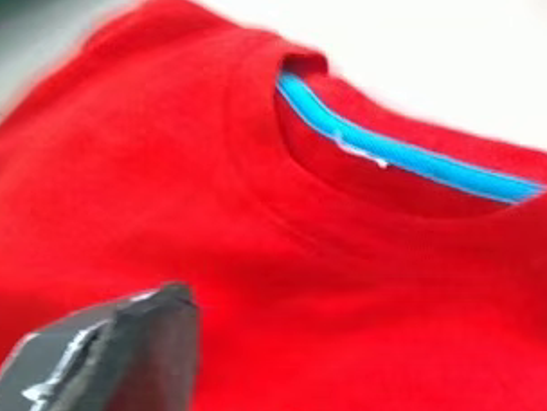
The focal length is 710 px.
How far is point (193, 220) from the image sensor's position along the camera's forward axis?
0.198 metres

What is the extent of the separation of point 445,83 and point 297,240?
77mm

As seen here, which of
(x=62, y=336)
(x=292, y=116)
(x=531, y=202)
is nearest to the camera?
(x=62, y=336)

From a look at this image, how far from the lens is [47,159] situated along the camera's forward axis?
0.741 feet

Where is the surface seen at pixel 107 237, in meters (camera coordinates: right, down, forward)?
(-0.045, 0.009, 0.203)

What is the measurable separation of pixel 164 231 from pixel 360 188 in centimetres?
5.5

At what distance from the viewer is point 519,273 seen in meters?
0.160

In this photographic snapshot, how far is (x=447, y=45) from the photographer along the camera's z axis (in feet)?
0.767

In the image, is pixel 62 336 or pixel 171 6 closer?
pixel 62 336

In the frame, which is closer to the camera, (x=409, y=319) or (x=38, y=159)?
(x=409, y=319)

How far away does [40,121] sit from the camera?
0.786 ft

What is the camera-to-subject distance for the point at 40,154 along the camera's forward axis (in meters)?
0.229

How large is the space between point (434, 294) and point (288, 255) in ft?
0.128

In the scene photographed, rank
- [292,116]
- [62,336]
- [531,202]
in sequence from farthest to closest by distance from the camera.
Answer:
[292,116] > [531,202] > [62,336]

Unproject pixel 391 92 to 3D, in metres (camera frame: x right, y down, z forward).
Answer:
(0.038, -0.036, 0.224)

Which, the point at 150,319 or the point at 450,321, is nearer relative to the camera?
the point at 150,319

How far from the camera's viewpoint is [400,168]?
0.612 ft

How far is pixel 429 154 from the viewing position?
0.628 ft

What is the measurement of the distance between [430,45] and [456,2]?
1.06 inches

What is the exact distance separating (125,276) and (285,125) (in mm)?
62

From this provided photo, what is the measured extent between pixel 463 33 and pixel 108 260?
0.449 ft

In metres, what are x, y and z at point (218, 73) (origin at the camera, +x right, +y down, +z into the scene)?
(-0.016, -0.040, 0.219)

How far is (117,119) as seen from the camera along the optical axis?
0.228 m
